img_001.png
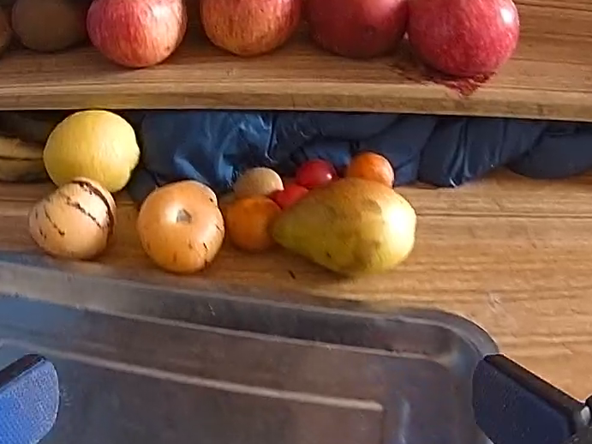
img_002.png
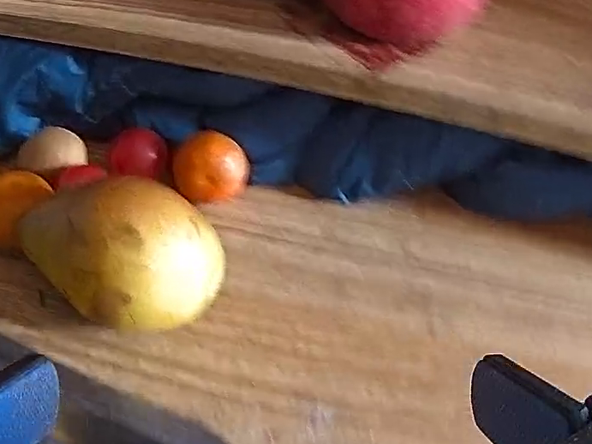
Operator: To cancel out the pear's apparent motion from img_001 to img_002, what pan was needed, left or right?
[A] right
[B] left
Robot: [B] left
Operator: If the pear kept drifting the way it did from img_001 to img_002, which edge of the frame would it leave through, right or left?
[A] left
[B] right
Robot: [A] left
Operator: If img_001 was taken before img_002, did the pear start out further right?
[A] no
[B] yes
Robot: [B] yes
